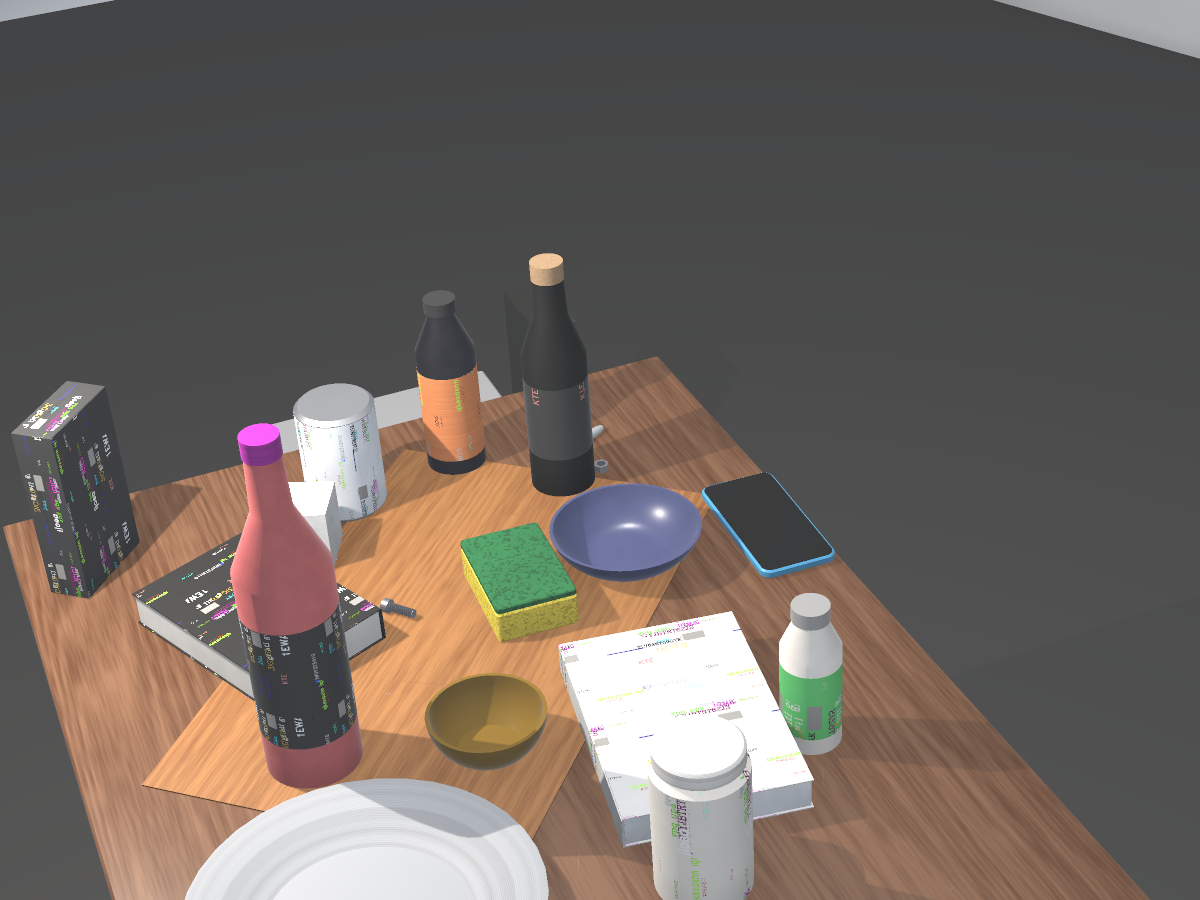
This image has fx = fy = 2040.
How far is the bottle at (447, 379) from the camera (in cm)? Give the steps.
Actual size ≈ 18.1 cm
Edge pixels: (437, 290), (459, 473)
Apparent size = √((459 − 437)² + (473 − 290)²) = 184 px
Distance from the camera = focal length × actual size / apparent size = 2040 × 18.1 / 184 = 200.7 cm
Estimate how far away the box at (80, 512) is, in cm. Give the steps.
Actual size ≈ 18.1 cm
Edge pixels: (54, 392), (97, 588)
Apparent size = √((97 − 54)² + (588 − 392)²) = 201 px
Distance from the camera = focal length × actual size / apparent size = 2040 × 18.1 / 201 = 183.7 cm
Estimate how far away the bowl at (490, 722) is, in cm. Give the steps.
Actual size ≈ 9.4 cm
Edge pixels: (425, 722), (545, 722)
Apparent size = 545 − 425 = 120 px
Distance from the camera = focal length × actual size / apparent size = 2040 × 9.4 / 120 = 159.8 cm
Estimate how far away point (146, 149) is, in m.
4.987
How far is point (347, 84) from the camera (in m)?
5.262
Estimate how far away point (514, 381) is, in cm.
316.0
